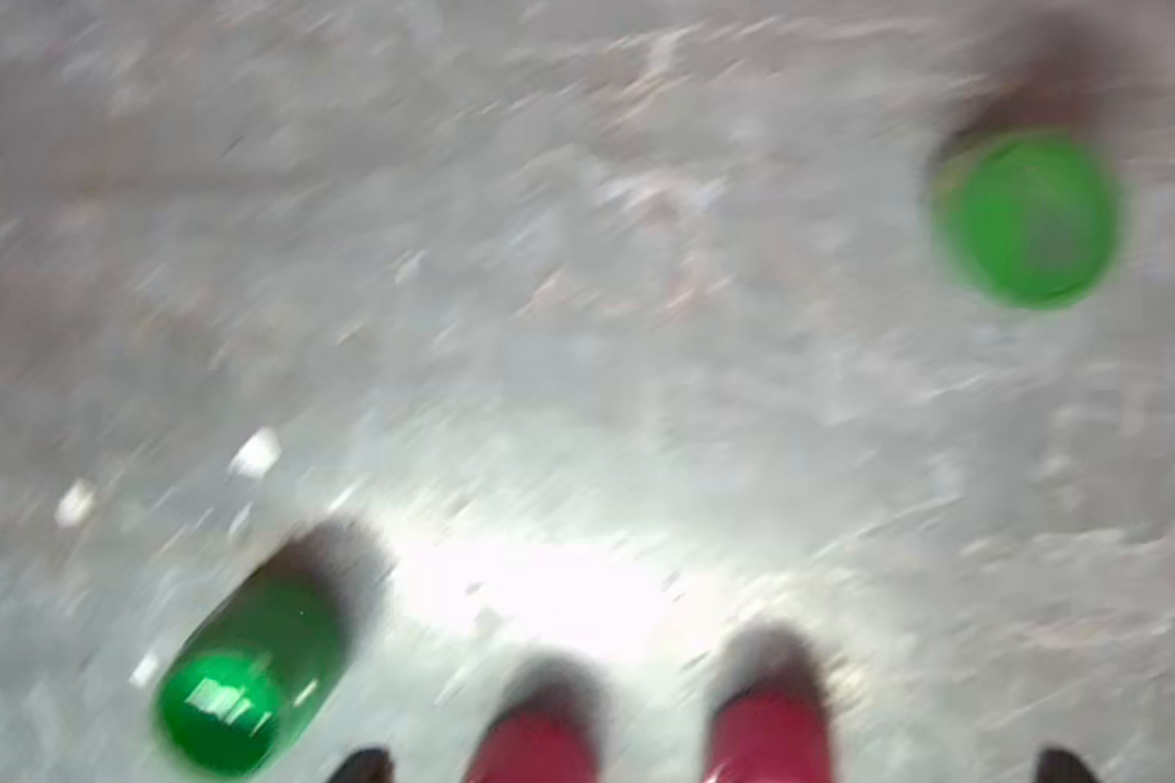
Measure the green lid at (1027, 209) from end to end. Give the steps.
Real size ≈ 3.4 cm
Edges: (989, 138), (1077, 299)
Size in the image = √((1077 - 989)² + (299 - 138)²) = 183 px
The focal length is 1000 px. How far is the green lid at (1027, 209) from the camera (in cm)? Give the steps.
Distance = focal length × real size / size in the image = 1000 × 3.4 / 183 = 18.6 cm
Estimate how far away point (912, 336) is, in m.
0.232
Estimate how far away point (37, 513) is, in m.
0.249
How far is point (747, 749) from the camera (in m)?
0.228
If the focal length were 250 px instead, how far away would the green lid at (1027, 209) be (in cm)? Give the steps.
Distance = focal length × real size / size in the image = 250 × 3.4 / 183 = 4.6 cm
